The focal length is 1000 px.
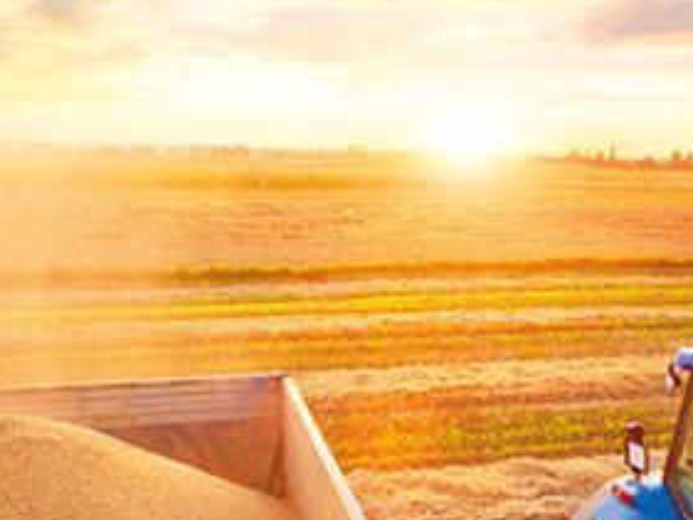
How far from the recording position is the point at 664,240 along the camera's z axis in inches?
1442

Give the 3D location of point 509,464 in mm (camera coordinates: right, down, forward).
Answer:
(1623, 2036, 9715)

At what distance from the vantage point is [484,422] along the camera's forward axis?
36.5ft

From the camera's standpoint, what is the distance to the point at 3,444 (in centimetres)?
503

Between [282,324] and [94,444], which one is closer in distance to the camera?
[94,444]

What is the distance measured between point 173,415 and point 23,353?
384 inches

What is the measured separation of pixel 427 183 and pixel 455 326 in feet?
174

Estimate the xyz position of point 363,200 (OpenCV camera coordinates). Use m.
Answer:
(0.97, -2.95, 52.16)

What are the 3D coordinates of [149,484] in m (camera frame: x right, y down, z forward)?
(-0.99, 1.14, 5.04)

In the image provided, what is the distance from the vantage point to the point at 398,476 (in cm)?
929

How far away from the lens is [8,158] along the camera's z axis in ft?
204

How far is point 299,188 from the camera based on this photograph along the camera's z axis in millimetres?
63778

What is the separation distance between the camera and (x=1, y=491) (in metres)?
4.72

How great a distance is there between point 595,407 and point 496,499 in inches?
144

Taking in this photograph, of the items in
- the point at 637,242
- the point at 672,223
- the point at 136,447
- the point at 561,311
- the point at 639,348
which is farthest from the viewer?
the point at 672,223

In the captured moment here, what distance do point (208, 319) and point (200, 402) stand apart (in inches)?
456

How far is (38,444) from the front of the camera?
5.06 metres

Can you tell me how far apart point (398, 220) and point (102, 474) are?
122ft

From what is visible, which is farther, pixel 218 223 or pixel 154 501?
pixel 218 223

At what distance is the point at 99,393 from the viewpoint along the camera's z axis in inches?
253

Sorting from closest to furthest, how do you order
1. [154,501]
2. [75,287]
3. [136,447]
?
[154,501]
[136,447]
[75,287]

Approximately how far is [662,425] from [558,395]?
5.32 feet

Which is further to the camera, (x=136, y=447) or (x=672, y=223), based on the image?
(x=672, y=223)
